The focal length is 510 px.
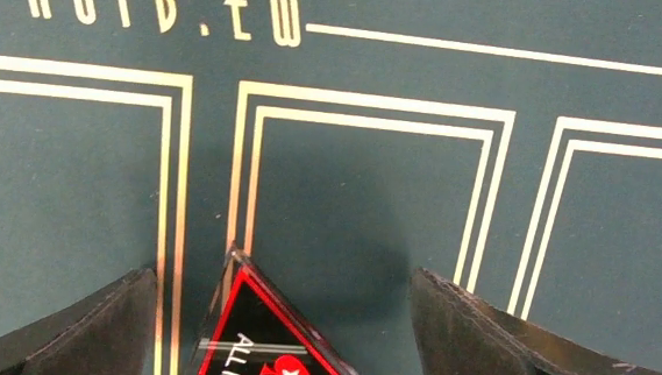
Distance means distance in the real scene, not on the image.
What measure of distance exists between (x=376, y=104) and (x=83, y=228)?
9.0 cm

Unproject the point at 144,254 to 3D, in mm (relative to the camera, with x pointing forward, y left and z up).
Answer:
(143, 55, -20)

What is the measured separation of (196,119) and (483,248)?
0.310ft

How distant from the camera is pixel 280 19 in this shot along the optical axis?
13.3cm

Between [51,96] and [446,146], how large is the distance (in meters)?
0.11

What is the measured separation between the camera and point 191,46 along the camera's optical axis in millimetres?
131

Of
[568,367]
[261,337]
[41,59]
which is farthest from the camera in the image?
[261,337]

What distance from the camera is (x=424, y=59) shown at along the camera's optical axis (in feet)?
0.47

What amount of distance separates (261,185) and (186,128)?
2.6cm

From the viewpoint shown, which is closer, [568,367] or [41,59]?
[568,367]

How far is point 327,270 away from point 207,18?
79 mm

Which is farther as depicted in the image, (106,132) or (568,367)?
(106,132)

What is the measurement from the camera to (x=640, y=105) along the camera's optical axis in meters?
0.16

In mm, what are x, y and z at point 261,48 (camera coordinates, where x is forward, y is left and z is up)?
(135, 19, 37)

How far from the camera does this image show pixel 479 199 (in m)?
0.15

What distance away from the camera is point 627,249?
0.17m

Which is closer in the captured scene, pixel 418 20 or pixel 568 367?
pixel 568 367

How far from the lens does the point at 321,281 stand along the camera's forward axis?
15.4cm

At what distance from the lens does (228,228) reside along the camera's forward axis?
5.71 inches

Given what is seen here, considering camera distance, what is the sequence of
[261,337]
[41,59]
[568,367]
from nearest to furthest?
[568,367] → [41,59] → [261,337]

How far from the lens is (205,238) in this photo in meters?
0.14

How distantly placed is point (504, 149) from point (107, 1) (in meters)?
0.12

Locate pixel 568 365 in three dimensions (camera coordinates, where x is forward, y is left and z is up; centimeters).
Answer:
(8.2, -3.8, -2.8)
